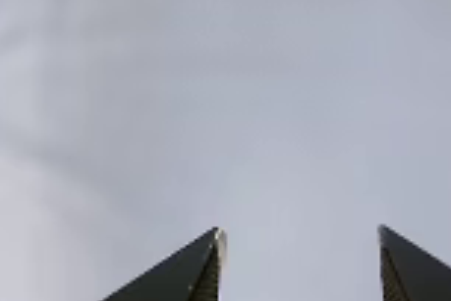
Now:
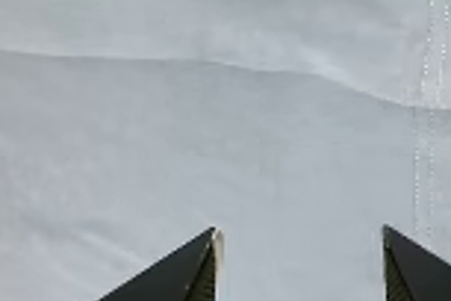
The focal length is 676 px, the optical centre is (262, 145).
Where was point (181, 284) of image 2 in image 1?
on the gripper
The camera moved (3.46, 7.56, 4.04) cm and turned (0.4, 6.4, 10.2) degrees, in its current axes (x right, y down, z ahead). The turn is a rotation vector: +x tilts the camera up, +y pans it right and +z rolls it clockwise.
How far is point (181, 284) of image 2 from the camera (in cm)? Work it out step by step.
Same point in image 1: it moves with the camera, so can't triangulate
Depth by eye ~ 13.2 cm
